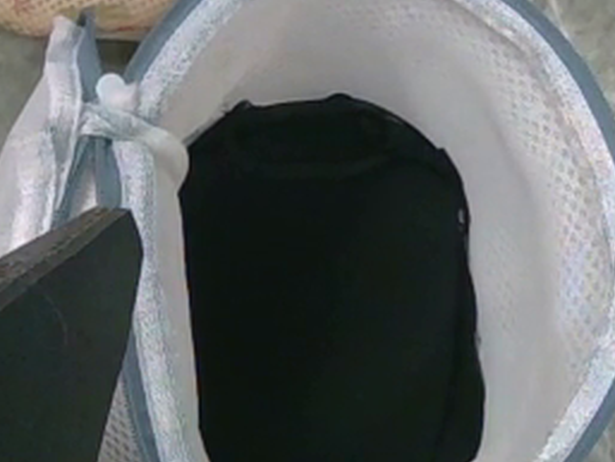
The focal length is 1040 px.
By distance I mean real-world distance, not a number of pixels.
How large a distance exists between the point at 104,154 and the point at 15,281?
138 millimetres

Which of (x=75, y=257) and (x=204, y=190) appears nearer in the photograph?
(x=75, y=257)

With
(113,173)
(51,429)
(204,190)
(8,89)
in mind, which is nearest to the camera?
(51,429)

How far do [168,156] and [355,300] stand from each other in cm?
12.3

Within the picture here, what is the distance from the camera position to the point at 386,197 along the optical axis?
1.230ft

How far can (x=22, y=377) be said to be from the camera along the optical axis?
114 mm

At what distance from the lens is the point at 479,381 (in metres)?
0.366

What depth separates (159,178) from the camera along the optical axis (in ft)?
0.841

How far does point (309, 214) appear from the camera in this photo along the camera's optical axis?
14.51 inches

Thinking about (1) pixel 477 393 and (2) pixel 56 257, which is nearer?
(2) pixel 56 257

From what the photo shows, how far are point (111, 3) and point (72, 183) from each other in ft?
0.552

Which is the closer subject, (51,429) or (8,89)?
(51,429)

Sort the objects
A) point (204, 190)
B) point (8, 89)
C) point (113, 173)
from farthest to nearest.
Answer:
point (8, 89) → point (204, 190) → point (113, 173)

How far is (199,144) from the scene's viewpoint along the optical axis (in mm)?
366

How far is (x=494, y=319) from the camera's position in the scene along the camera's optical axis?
364mm

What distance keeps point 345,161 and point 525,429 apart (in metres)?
0.127

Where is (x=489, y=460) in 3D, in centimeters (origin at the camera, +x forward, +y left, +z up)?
(29.2, -5.1, -6.3)

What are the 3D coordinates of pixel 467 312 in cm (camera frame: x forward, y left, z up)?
(37.2, -5.8, -2.9)

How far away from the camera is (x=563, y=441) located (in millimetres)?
261

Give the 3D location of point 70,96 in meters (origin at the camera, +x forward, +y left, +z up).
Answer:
(0.252, 0.056, 0.033)

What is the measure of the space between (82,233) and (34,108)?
0.133 m

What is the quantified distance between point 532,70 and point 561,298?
0.220ft

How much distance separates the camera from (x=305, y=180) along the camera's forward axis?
1.216 ft
